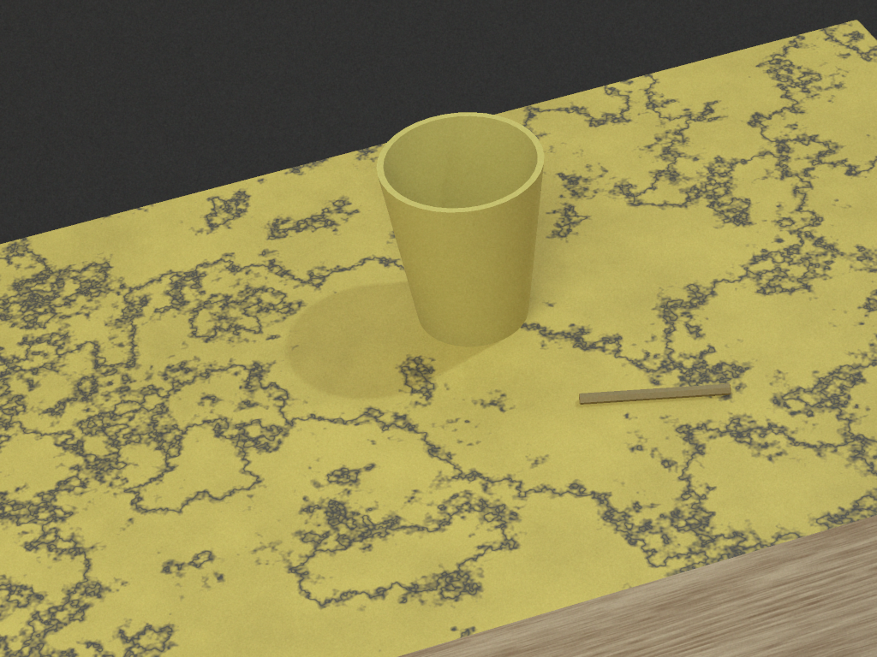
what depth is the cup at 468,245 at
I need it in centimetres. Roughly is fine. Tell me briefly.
Along the camera's viewing axis, the cup at 468,245 is 94 cm out.
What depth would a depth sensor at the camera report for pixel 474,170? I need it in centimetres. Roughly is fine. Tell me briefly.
Pixel 474,170 appears at a camera distance of 100 cm.
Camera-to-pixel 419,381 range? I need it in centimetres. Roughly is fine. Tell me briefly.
Pixel 419,381 lies at roughly 98 cm from the camera.
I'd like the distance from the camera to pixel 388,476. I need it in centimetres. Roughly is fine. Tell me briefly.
Pixel 388,476 has a depth from the camera of 93 cm.
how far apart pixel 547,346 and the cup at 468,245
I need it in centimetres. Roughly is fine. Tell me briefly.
The real-world distance between pixel 547,346 and the cup at 468,245 is approximately 7 cm.
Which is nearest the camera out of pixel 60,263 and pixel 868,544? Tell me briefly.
Depth-wise, of pixel 60,263 and pixel 868,544, the nearer is pixel 868,544.
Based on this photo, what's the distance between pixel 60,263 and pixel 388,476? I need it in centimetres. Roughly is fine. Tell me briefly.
Between pixel 60,263 and pixel 388,476, the distance is 23 cm.
